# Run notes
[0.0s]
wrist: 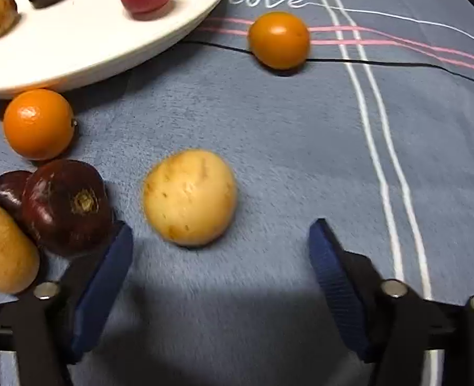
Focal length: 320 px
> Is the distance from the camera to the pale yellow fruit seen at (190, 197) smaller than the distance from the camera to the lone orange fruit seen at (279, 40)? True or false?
true
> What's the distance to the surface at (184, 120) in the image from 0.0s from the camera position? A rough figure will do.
I'd say 0.17 m.
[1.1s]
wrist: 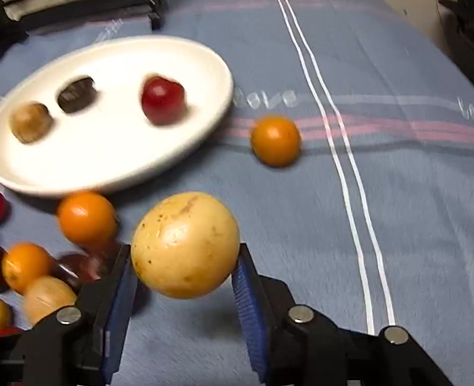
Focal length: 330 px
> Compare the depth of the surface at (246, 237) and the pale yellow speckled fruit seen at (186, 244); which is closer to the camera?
The pale yellow speckled fruit seen at (186, 244) sits closer.
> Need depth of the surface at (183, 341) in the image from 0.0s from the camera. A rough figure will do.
0.12 m or so.
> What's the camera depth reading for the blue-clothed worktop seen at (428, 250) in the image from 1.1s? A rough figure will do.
It's 0.19 m away.
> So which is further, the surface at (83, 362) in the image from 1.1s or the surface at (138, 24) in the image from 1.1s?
the surface at (138, 24) in the image from 1.1s
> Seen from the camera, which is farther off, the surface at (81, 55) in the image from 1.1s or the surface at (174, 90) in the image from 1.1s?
The surface at (81, 55) in the image from 1.1s is farther.
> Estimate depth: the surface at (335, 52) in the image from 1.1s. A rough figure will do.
0.36 m, roughly.
